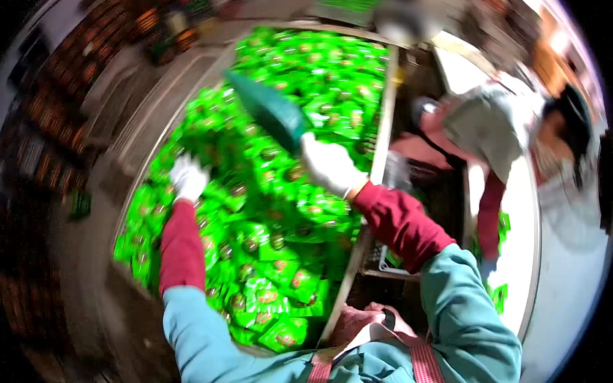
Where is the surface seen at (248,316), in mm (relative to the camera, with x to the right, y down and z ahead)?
(-122, 273, 382)

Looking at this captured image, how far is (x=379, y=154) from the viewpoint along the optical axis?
48.3 centimetres

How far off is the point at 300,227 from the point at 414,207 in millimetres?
250

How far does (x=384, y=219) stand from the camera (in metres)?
0.316

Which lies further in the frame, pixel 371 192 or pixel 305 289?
pixel 305 289

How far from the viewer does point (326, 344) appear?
0.376 meters

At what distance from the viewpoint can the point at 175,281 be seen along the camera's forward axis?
11.57 inches

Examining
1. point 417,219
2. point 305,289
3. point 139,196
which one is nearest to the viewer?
point 417,219

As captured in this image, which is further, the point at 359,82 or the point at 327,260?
the point at 359,82

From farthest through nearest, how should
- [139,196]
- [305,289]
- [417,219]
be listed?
[139,196], [305,289], [417,219]

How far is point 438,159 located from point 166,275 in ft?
2.955

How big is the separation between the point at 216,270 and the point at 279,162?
0.343m

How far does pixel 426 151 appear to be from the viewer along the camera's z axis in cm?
70.6

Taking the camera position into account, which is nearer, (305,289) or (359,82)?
(305,289)

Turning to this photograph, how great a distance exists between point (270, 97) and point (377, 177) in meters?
0.452

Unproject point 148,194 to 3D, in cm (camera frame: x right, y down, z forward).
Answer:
(-48.1, 1.3, 50.4)

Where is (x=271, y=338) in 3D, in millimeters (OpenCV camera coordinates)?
(-70, 318, 363)

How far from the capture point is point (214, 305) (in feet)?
1.355

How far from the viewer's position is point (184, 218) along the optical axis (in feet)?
1.267

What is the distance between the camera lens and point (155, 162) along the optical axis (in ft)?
1.745

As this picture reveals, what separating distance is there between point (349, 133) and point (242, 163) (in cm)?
31.6

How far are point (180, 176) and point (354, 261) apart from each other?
1.550 feet

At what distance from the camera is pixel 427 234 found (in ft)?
0.972
